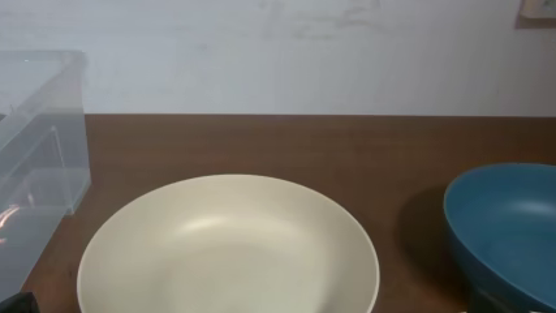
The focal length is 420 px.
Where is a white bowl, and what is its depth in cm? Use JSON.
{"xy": [229, 268], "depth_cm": 34.8}
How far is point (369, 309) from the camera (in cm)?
25.2
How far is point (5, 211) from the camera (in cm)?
29.4
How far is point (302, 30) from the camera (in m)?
0.570
